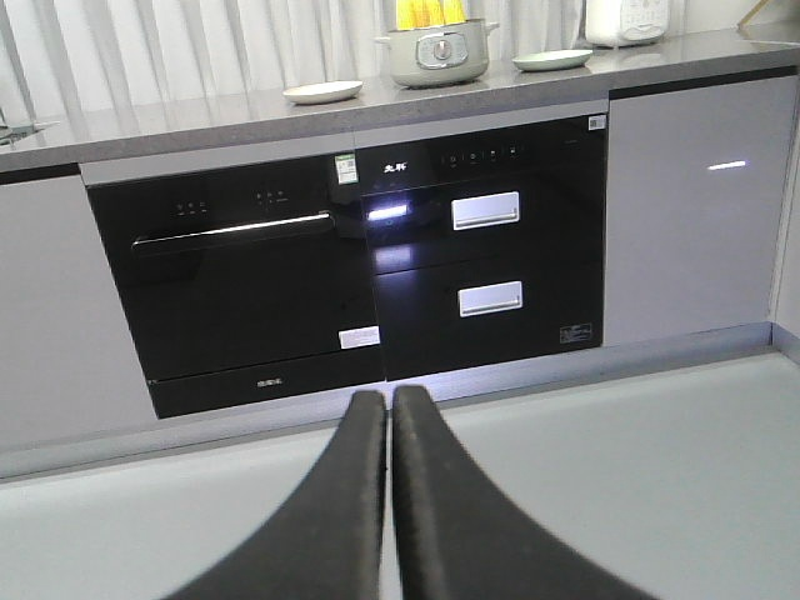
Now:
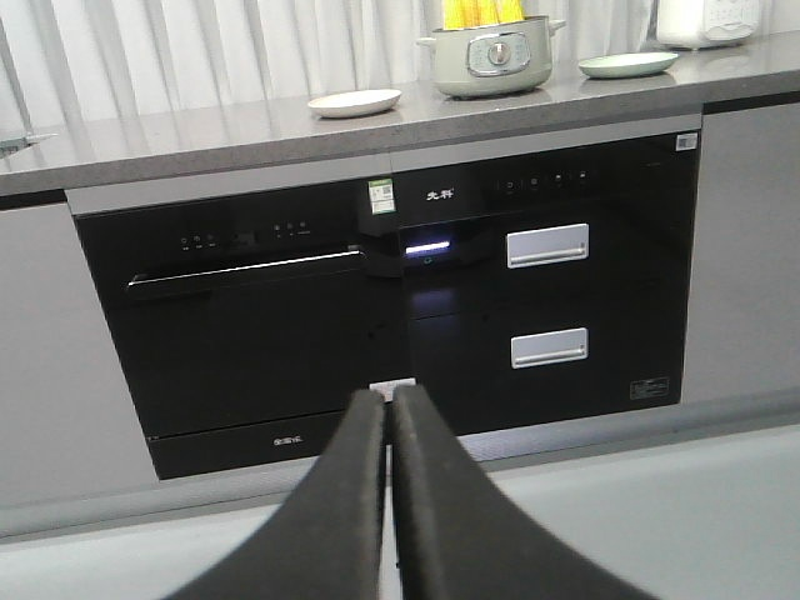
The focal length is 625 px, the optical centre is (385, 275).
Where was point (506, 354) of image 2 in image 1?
[455, 304]
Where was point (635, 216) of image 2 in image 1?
[558, 185]
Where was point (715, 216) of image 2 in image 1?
[623, 185]
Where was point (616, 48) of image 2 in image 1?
[553, 46]
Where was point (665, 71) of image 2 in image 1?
[584, 65]
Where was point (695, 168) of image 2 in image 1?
[605, 144]
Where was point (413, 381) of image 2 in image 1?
[376, 331]
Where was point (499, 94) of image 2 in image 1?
[445, 84]
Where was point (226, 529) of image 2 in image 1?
[214, 464]
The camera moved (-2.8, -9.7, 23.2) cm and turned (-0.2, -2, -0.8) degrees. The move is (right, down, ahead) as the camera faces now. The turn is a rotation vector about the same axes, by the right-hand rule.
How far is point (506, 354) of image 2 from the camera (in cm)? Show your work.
Match in image 1: (455, 304)
Lens distortion: small
Without the rotation = (455, 304) rotated by (0.2, 2, 0.8) degrees = (477, 303)
Disparity in y = 303 - 354 = -51 px
Pixels from centre = 303 - 275 = 28 px
Depth = (focal length · move down - pixels from centre · move ahead) / disparity = (625 · (-9.7) - 28 · 23.2) / (-51) = (-6062.5 - 649.6) / (-51) = -6712.1 / (-51) = 131.6 cm
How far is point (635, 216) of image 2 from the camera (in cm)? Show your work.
Match in image 1: (558, 185)
Lens distortion: small
Without the rotation = (558, 185) rotated by (0.2, 2, 0.8) degrees = (583, 184)
Disparity in x = 583 - 635 = -52 px
Pixels from centre = 583 - 385 = 198 px
Depth = (focal length · move right - pixels from centre · move ahead) / disparity = (625 · (-2.8) - 198 · 23.2) / (-52) = (-1750 - 4593.6) / (-52) = -6343.6 / (-52) = 122.0 cm
